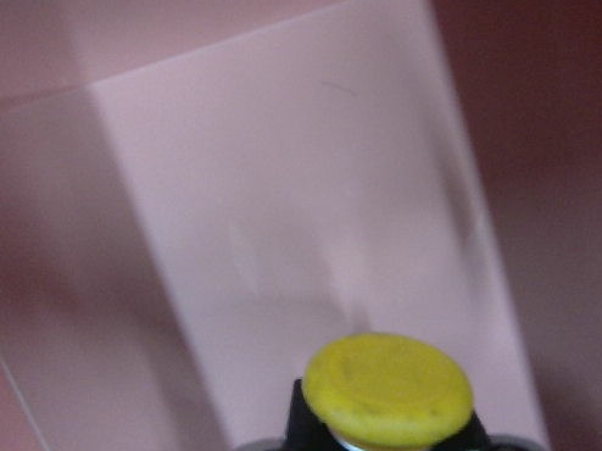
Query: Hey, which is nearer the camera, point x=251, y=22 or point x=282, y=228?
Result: point x=251, y=22
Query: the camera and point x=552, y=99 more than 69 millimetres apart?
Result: yes
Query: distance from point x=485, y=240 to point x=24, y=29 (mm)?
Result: 135 millimetres
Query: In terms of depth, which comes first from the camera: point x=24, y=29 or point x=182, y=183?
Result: point x=24, y=29
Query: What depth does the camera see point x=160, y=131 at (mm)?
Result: 172 millimetres
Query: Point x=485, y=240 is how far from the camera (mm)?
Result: 174 millimetres
